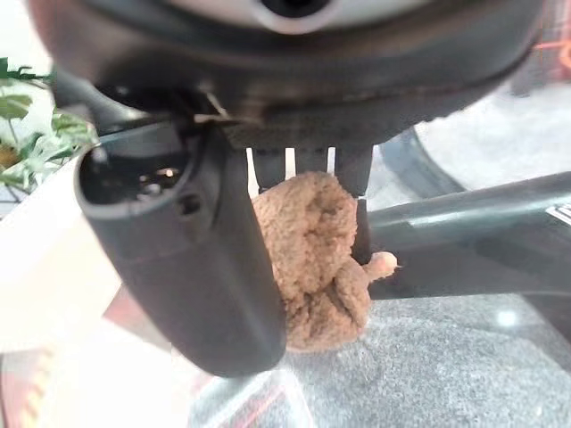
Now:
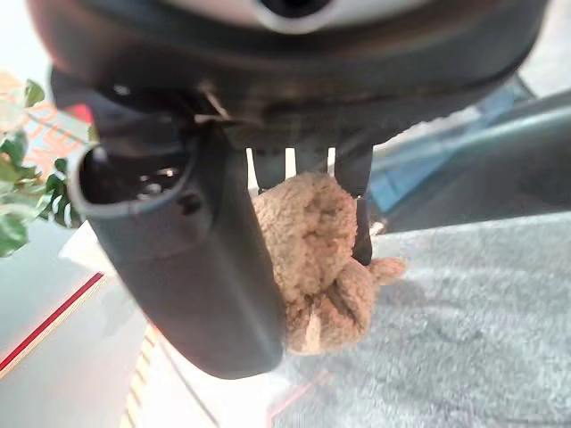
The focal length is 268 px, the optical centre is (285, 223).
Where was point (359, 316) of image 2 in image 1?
moved
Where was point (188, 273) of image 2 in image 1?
on the gripper
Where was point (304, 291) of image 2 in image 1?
moved
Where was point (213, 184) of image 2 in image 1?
on the gripper
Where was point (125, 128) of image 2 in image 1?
on the gripper
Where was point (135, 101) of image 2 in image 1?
on the gripper
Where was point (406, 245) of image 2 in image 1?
hidden
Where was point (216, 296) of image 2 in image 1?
on the gripper
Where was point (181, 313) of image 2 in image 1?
on the gripper
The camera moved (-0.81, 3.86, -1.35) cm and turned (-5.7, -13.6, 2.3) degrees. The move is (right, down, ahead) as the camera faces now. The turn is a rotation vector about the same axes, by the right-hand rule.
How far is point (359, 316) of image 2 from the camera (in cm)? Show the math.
Match in image 1: it moved, so can't triangulate
Depth by eye ≈ 9.2 cm
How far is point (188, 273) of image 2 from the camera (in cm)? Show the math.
Match in image 1: it moves with the camera, so can't triangulate
Depth by eye ≈ 6.3 cm
